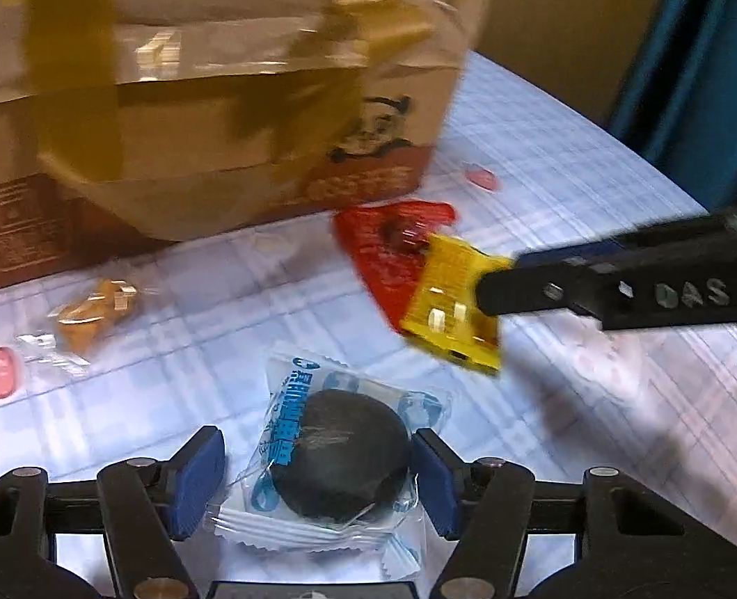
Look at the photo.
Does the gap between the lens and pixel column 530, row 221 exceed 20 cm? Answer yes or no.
yes
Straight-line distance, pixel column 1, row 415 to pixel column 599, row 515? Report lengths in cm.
18.2 cm
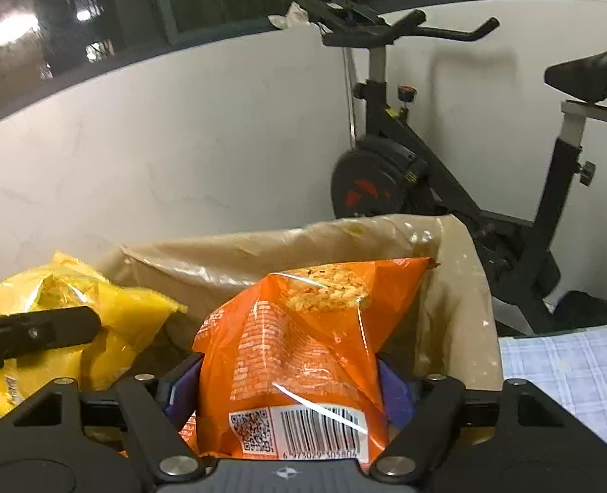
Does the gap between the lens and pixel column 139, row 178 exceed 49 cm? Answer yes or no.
yes
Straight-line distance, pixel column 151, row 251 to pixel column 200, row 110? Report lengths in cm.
95.0 cm
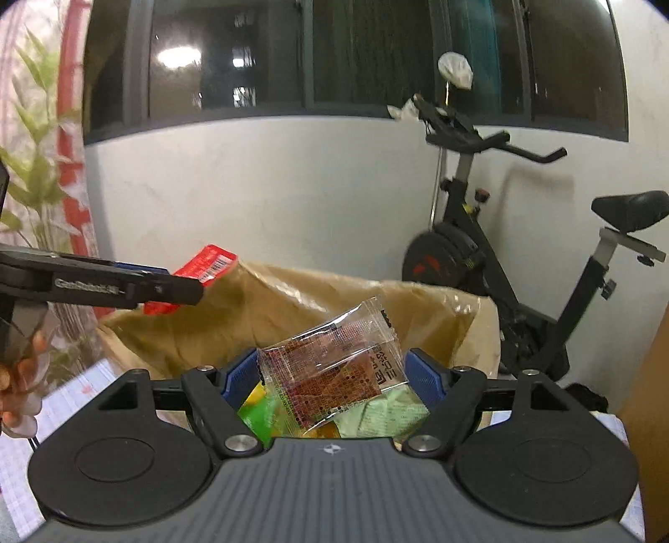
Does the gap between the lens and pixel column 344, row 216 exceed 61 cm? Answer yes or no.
yes
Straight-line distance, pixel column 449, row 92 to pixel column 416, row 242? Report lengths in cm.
86.2 cm
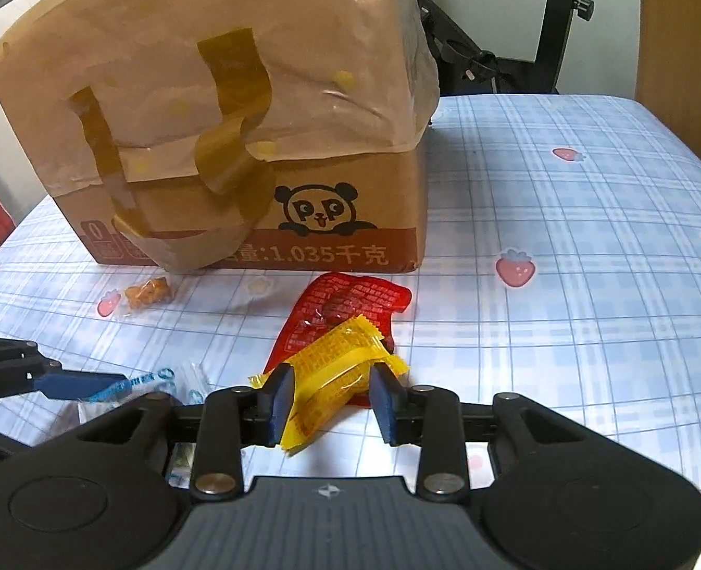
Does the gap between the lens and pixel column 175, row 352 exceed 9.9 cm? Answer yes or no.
yes
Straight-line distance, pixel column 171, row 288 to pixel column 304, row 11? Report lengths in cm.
21.3 cm
